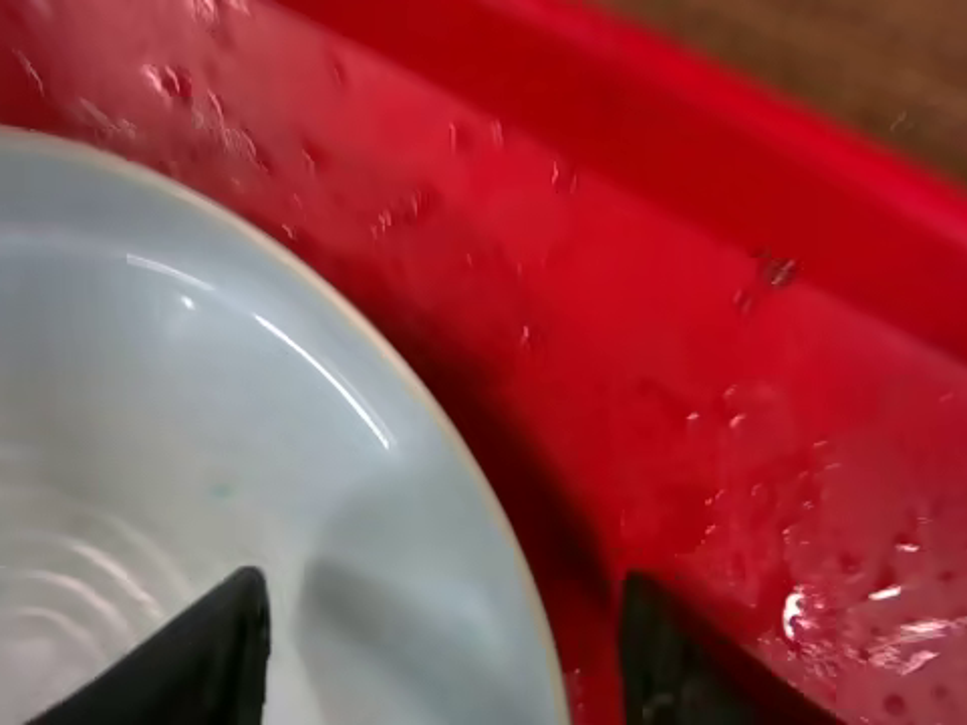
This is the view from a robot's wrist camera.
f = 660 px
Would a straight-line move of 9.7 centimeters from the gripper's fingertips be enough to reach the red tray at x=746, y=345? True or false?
True
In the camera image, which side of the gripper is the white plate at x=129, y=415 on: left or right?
left
